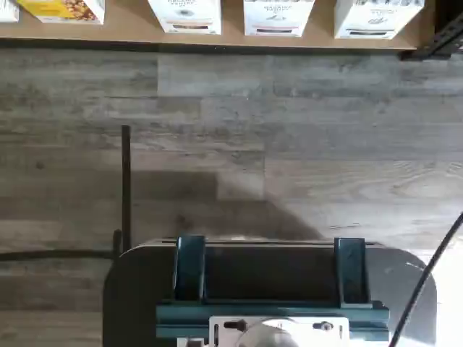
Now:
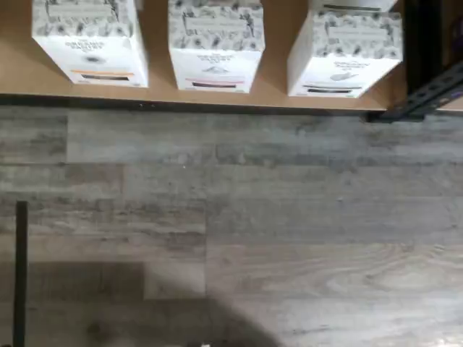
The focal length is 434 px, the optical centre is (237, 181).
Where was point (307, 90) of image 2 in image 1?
[349, 32]
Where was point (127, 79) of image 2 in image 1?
[207, 27]
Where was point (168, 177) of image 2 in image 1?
[235, 107]
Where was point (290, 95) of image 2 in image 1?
[336, 37]
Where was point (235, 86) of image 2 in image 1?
[291, 31]
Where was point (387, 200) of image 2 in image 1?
[414, 126]
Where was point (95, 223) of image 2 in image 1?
[180, 142]
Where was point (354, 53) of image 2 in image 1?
[386, 1]
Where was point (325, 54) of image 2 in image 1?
[363, 3]
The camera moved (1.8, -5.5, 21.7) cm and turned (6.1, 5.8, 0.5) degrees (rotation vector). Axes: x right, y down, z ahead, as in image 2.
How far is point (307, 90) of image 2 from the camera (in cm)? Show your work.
Same point in image 1: (349, 32)
Lens distortion: small
Without the rotation = (349, 32) rotated by (-6.1, -5.8, -0.5) degrees = (300, 84)
Disparity in x = 300 - 307 = -7 px, too small to triangulate
Depth by eye ~ 70.8 cm
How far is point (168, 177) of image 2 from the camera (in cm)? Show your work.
Same point in image 1: (235, 107)
Lens distortion: small
Without the rotation = (235, 107) rotated by (-6.1, -5.8, -0.5) degrees = (191, 154)
Disparity in x = 191 - 168 = 23 px
Pixels from centre = 191 - 237 = -46 px
Depth = (focal length * move right - pixels from centre * move ahead) / disparity = (434 * 1.8 - (-46) * 21.7) / 23 = (781.2 - (-998.2)) / 23 = 1779.4 / 23 = 77.4 cm
